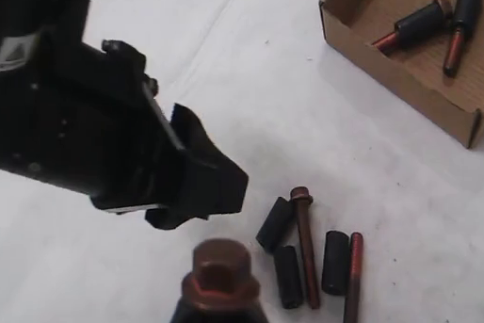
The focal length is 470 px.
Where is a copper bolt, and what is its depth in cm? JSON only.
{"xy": [219, 284], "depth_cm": 10.6}
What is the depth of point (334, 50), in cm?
40.3
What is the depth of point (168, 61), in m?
0.47
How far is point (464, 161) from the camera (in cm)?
32.6
